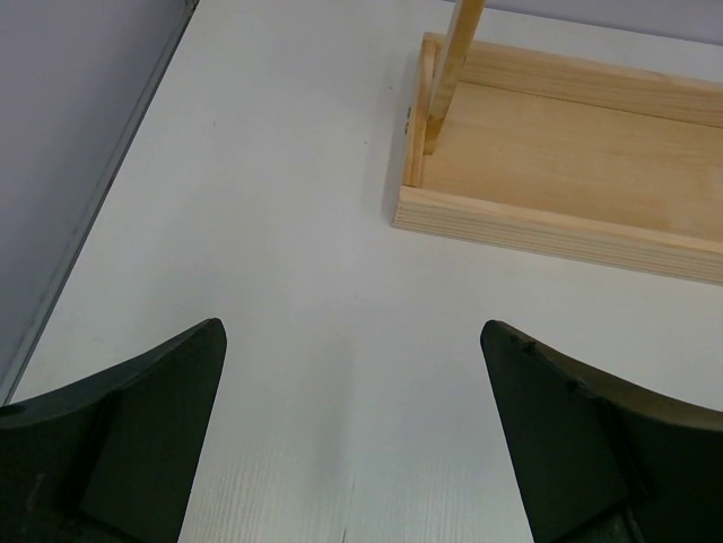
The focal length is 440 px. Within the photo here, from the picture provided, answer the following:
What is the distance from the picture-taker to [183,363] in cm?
11.4

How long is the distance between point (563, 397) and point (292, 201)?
0.389 m

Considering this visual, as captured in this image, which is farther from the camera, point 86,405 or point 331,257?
point 331,257

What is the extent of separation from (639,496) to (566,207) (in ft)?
1.475

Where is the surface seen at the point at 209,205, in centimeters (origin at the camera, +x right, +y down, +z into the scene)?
(-15.5, -7.1, 44.3)

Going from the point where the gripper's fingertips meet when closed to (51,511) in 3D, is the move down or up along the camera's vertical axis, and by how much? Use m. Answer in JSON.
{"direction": "down", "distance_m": 0.017}

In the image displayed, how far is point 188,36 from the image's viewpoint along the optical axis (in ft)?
1.782

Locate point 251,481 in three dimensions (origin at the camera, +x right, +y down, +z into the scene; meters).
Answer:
(-0.088, 0.161, 0.342)

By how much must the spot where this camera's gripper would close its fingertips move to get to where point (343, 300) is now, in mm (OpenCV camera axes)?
(-16, 4, 261)

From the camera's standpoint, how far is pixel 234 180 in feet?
1.501

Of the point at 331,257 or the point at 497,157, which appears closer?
the point at 331,257

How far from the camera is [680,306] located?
43.3 cm

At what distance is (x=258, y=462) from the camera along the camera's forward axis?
34.9 cm

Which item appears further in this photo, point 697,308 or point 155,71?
point 155,71

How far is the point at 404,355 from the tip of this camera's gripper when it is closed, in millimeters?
251

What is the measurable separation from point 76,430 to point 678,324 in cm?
50.0

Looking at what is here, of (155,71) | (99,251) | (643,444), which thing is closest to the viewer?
(643,444)

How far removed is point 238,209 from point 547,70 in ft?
1.261

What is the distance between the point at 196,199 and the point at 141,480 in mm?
392

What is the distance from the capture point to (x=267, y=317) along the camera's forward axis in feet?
1.308

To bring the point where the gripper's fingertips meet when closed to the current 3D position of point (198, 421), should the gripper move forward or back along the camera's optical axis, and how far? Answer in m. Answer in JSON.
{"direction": "back", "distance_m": 0.025}

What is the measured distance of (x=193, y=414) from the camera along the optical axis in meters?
0.120

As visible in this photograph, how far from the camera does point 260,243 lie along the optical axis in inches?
16.89

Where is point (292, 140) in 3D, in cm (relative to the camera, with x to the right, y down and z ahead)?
(-7.8, -14.8, 48.4)

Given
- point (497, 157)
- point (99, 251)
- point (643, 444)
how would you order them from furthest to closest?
1. point (497, 157)
2. point (99, 251)
3. point (643, 444)

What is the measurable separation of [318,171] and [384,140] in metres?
0.086

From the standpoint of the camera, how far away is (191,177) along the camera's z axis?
1.496 feet
